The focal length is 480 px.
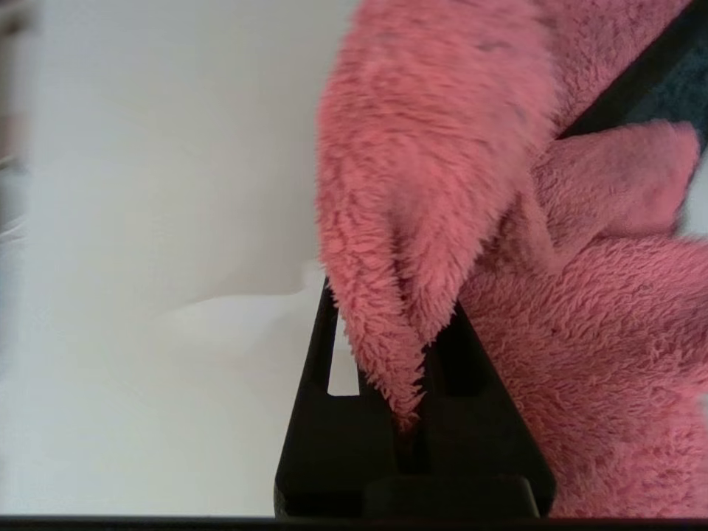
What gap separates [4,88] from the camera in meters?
0.246

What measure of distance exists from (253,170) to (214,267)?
0.162 feet

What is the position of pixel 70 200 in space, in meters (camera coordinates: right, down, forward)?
(-0.141, -0.032, 0.231)

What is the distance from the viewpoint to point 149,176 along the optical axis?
9.08 inches

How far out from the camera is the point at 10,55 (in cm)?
24.8

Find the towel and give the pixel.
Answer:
[602, 309]

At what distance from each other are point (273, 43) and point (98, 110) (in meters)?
0.096

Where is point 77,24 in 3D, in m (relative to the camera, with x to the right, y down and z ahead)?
(-0.147, -0.128, 0.248)

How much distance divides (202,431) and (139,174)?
0.127 m

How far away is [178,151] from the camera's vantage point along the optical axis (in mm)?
232

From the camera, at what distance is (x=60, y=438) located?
213mm

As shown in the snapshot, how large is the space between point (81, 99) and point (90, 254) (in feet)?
0.270

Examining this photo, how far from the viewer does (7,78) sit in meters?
0.246

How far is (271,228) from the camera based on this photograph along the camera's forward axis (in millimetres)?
221

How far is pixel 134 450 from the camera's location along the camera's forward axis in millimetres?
210
